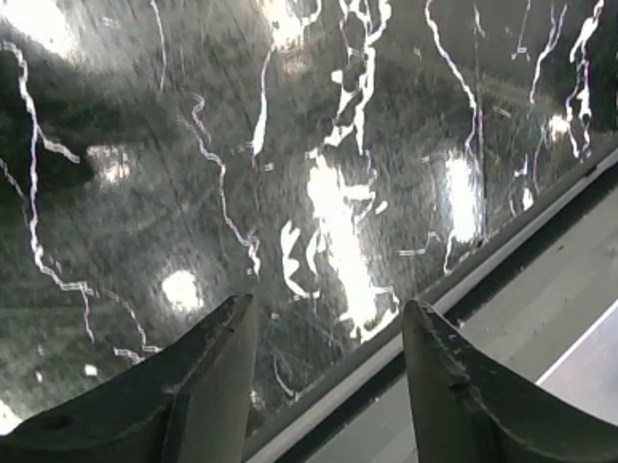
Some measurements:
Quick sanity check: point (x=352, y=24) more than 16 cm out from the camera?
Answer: Yes
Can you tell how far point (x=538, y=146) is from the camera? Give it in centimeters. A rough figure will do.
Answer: 30 cm
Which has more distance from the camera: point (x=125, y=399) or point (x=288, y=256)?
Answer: Point (x=288, y=256)
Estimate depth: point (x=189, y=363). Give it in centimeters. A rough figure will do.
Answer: 10 cm
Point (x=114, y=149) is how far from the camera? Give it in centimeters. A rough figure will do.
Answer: 17 cm
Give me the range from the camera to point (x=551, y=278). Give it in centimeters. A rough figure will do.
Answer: 37 cm
